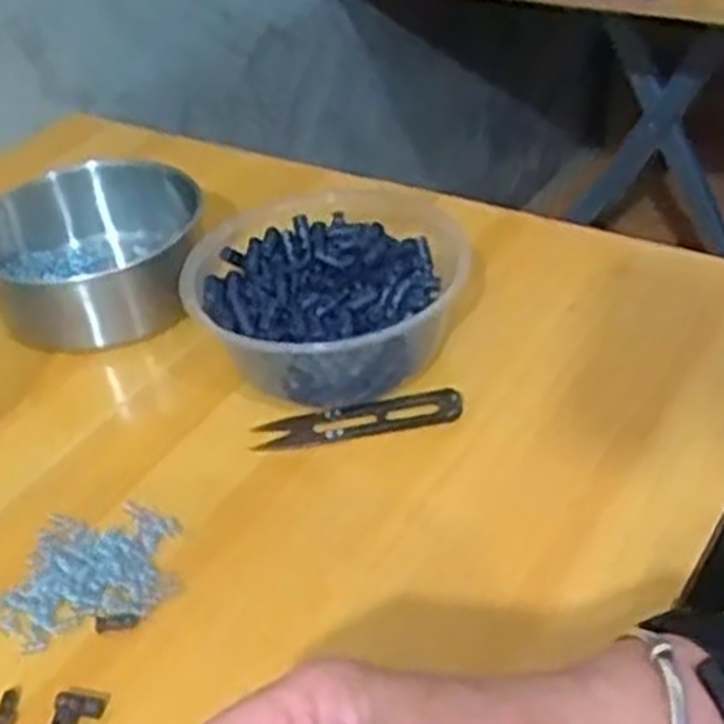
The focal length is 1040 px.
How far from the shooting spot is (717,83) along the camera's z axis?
1.147 m

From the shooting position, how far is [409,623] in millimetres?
410

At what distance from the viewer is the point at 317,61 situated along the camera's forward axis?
1.006m

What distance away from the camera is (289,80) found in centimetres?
99.3

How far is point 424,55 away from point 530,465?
70.0 cm

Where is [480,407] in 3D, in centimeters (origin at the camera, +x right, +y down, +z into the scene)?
(5.7, 2.2, 49.6)

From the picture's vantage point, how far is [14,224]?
578mm

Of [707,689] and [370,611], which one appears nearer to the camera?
[707,689]

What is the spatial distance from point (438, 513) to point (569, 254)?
194 millimetres

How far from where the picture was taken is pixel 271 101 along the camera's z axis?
3.241 ft

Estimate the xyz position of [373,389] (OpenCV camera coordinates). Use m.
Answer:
(0.006, 0.014, 0.499)

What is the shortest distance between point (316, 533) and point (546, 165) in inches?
33.60

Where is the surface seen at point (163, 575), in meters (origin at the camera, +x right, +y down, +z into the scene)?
(-0.084, 0.091, 0.436)

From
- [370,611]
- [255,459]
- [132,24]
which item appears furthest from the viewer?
[132,24]

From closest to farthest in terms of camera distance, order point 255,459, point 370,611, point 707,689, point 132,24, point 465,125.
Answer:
point 707,689
point 370,611
point 255,459
point 132,24
point 465,125

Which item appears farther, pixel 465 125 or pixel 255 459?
pixel 465 125

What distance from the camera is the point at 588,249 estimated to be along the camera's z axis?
1.890 feet

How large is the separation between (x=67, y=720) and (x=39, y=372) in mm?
234

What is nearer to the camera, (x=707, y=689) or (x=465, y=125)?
(x=707, y=689)

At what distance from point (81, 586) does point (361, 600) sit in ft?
0.387

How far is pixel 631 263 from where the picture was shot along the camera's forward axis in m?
0.570

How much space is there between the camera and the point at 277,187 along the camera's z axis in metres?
0.675

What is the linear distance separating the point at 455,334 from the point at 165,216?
0.656 feet
